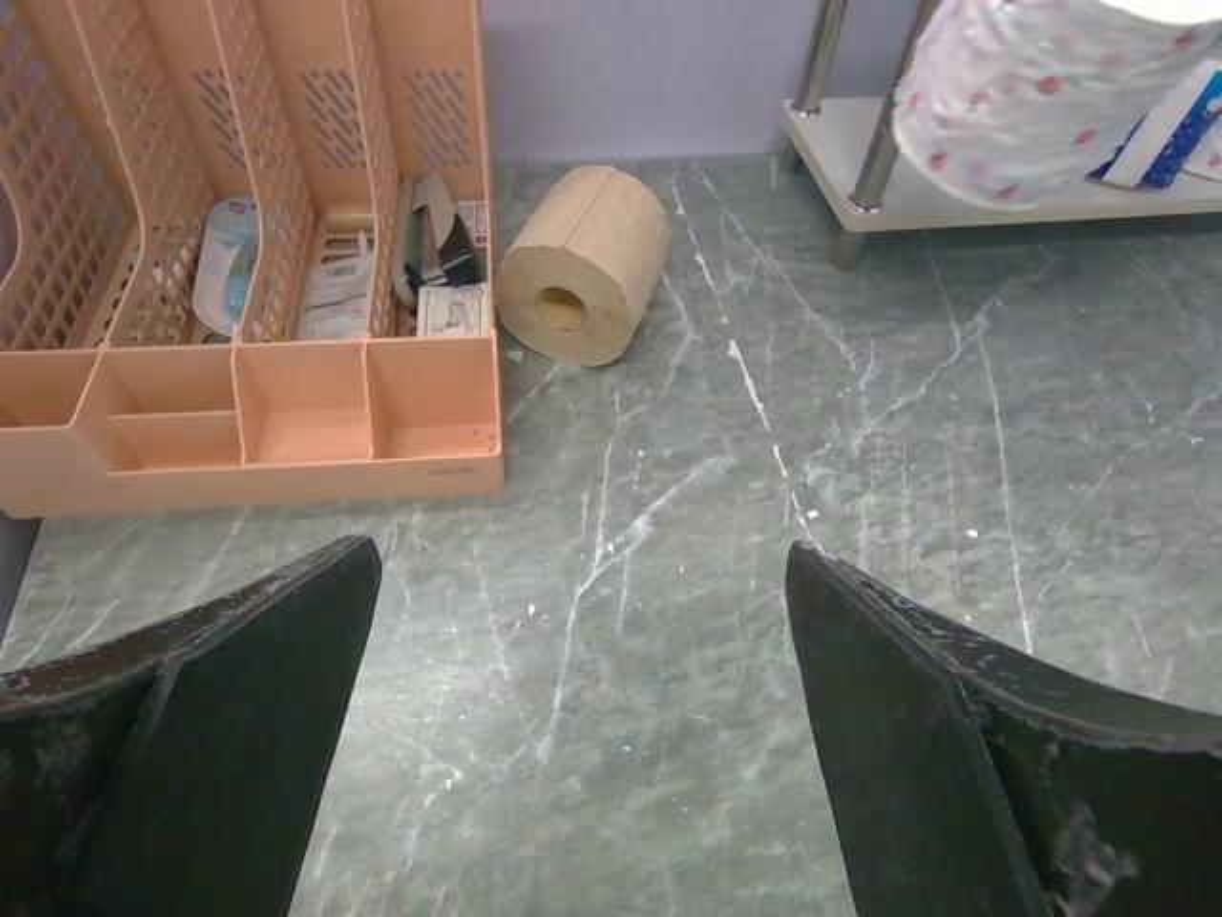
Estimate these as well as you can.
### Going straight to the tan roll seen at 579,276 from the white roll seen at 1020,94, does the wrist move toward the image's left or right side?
Left

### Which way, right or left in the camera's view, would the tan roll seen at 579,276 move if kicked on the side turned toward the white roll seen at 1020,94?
Left

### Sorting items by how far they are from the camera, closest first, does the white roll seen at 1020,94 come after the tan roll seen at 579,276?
No

